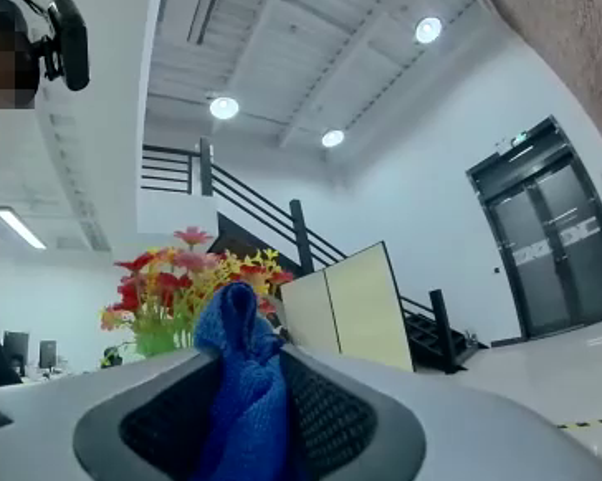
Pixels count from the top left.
- Please tell me the depth of the surface at column 131, row 185 as seen from the camera.
[A] 95 cm
[B] 182 cm
- [B] 182 cm
- How far into the scene is the surface at column 75, row 184, counting from the camera?
[A] 317 cm
[B] 130 cm
[C] 203 cm
- [C] 203 cm
- whether the surface at column 88, row 225 is farther from the viewer than the surface at column 397, row 311
[A] No
[B] Yes
- [B] Yes
- Which has the larger depth value, the surface at column 118, row 255 or the surface at column 43, row 129?
[A] the surface at column 43, row 129
[B] the surface at column 118, row 255
- [B] the surface at column 118, row 255
- The surface at column 131, row 185 to the surface at column 88, row 225, how far?
[A] 103 cm
[B] 721 cm
[C] 197 cm
[D] 377 cm
- [C] 197 cm
- From the camera, how far is the surface at column 315, row 68?
[A] 979 cm
[B] 470 cm
- [B] 470 cm
